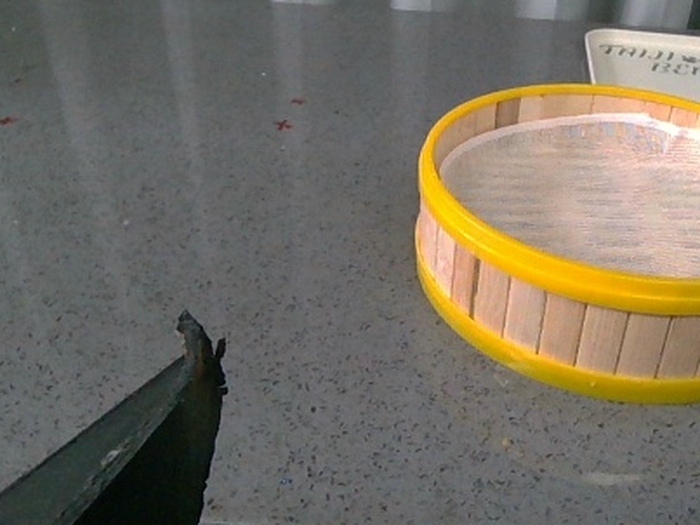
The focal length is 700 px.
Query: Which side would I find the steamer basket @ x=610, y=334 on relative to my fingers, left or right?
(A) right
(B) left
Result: (A) right
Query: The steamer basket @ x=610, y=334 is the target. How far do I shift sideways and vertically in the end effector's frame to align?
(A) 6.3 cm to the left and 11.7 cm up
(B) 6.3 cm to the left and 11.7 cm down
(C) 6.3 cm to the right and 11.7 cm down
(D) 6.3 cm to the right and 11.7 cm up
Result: (C) 6.3 cm to the right and 11.7 cm down
